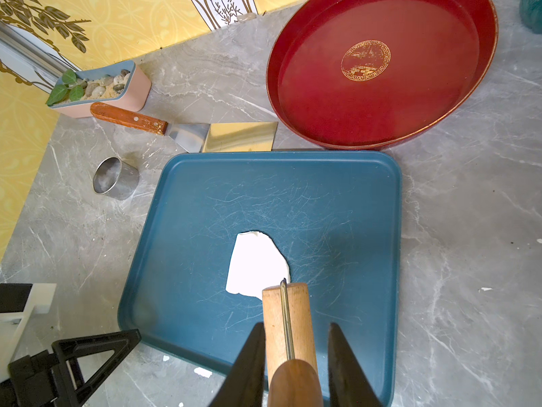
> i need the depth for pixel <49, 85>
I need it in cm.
69.4 centimeters
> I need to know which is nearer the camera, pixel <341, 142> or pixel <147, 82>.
pixel <341, 142>
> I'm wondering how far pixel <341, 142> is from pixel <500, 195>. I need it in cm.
18.5 centimeters
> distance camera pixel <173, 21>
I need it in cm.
53.9 centimeters
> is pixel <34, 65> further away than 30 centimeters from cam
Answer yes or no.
yes
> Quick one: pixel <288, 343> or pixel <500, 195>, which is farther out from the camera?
pixel <500, 195>
